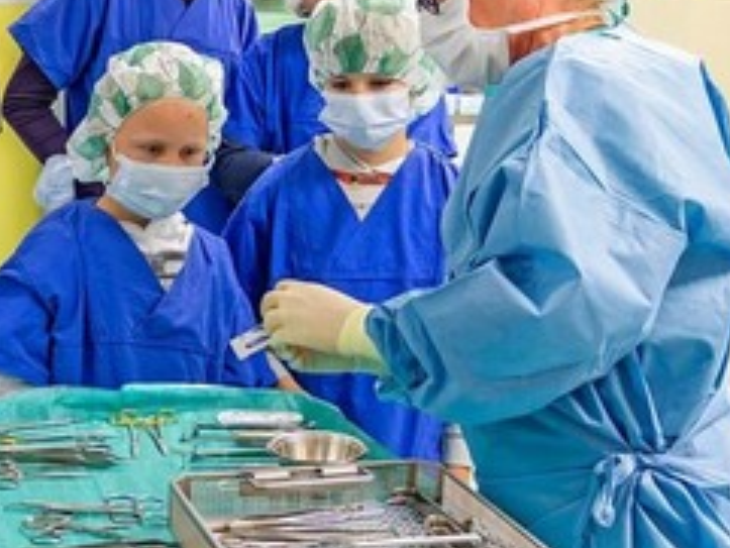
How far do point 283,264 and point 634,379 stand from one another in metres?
0.99

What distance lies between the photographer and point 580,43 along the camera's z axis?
1579mm

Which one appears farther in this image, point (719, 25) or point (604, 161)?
point (719, 25)

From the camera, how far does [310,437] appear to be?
160 centimetres

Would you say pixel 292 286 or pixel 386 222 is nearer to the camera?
pixel 292 286

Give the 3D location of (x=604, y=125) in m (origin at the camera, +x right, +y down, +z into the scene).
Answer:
(0.24, -0.15, 1.51)

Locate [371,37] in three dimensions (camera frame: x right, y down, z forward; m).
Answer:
(0.01, -0.39, 2.43)

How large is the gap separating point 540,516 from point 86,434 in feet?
1.66

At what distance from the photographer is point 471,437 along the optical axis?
1.66 meters

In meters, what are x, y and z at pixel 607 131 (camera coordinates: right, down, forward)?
(0.24, -0.14, 1.51)

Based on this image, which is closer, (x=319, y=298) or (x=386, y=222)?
(x=319, y=298)

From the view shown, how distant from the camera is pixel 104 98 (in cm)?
223

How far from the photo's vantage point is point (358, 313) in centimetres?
171

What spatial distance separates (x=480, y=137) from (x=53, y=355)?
0.85m

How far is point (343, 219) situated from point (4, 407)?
0.90 meters

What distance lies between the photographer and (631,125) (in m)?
1.52

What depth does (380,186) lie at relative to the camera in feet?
8.17

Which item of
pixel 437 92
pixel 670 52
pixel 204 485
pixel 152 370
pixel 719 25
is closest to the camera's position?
pixel 204 485

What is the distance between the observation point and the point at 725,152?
65.5 inches

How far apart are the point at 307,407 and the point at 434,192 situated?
0.81 meters

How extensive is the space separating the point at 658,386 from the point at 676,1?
3.17 meters

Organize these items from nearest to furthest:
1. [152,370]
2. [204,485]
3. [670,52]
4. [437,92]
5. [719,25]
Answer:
[204,485], [670,52], [152,370], [437,92], [719,25]

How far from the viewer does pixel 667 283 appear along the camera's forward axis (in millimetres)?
1551
